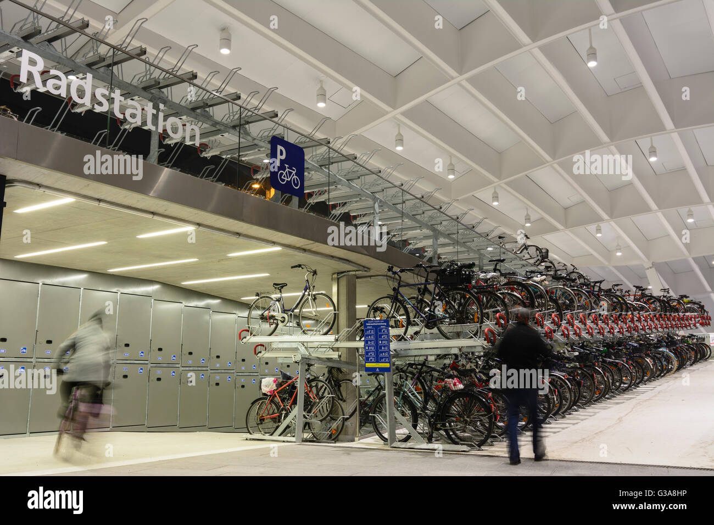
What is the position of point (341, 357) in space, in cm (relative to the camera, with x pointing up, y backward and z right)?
(-183, -1092, -29)

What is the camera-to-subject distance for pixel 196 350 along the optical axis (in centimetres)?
1375

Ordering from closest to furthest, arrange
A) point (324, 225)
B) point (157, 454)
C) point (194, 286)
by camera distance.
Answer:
point (157, 454) < point (324, 225) < point (194, 286)

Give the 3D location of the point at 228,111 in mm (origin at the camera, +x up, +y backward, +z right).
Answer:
(2133, -8016, -1822)

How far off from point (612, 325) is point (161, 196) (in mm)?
10456

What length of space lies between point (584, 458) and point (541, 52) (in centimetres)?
819

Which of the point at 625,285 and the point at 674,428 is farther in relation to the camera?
the point at 625,285

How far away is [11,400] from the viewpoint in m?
9.80

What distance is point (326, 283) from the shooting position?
41.6 feet

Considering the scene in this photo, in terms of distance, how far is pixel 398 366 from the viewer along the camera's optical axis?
952 cm

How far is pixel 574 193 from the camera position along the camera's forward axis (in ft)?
65.6

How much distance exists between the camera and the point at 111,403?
36.9 ft

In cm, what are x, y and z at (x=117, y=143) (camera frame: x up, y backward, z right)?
(133, -632, -267)

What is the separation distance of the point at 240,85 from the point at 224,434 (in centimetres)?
752

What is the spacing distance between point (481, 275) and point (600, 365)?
430 cm

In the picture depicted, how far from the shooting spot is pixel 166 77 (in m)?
6.93

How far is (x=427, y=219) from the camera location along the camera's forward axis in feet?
40.2

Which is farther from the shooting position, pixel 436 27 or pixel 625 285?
pixel 625 285

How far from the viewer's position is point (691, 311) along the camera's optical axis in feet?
61.0

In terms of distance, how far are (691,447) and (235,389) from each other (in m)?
11.2

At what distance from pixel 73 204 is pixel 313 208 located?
378 cm
